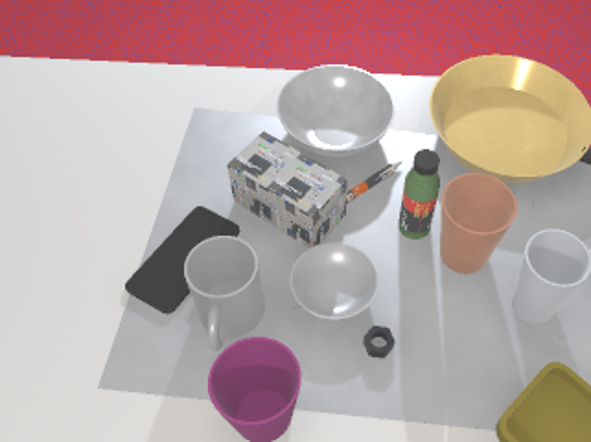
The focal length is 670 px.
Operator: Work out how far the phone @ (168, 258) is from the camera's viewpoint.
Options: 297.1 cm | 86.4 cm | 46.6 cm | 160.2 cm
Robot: 86.4 cm
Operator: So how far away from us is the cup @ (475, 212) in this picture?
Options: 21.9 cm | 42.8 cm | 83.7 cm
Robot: 83.7 cm
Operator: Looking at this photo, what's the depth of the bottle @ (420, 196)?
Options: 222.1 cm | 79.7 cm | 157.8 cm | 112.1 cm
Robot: 79.7 cm
